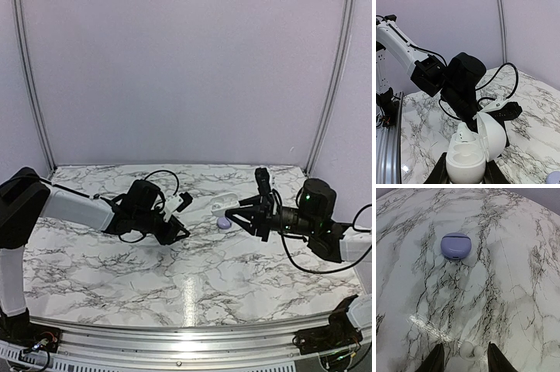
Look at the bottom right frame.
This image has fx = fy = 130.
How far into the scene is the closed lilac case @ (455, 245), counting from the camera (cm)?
about 18.8 centimetres
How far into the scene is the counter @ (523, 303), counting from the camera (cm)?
about 17.6 centimetres
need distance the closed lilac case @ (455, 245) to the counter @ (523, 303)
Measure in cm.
about 13.2 centimetres
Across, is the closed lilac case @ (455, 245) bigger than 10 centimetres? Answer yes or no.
no
